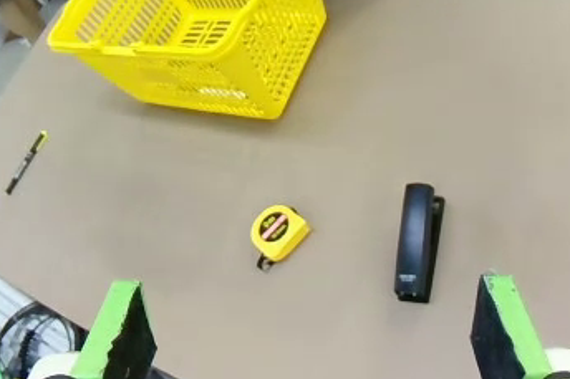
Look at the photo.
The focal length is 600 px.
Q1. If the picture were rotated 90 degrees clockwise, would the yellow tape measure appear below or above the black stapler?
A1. Above

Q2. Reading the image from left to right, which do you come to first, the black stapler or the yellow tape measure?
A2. The yellow tape measure

